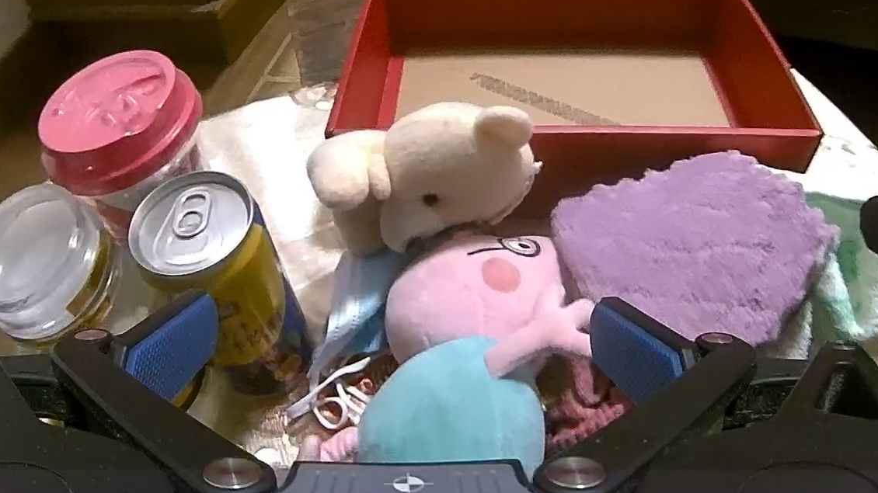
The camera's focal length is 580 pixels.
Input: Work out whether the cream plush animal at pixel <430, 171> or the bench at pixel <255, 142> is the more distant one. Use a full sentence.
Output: Of the two, the cream plush animal at pixel <430, 171> and the bench at pixel <255, 142>, the farther is the bench.
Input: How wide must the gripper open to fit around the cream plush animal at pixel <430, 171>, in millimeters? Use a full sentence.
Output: The estimated width of the cream plush animal at pixel <430, 171> is 56 millimeters.
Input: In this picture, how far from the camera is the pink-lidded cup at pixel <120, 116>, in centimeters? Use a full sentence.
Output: The pink-lidded cup at pixel <120, 116> sits 23.1 centimeters from the camera.
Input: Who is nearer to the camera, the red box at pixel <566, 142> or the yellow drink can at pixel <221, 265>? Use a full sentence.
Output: Of the two, the red box at pixel <566, 142> and the yellow drink can at pixel <221, 265>, the one nearest the camera is the yellow drink can.
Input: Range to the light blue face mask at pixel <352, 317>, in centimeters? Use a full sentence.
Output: The distance from the camera to the light blue face mask at pixel <352, 317> is 26.6 centimeters.
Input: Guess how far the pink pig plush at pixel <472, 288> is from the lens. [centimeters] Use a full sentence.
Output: The pink pig plush at pixel <472, 288> appears at a camera distance of 23.8 centimeters.
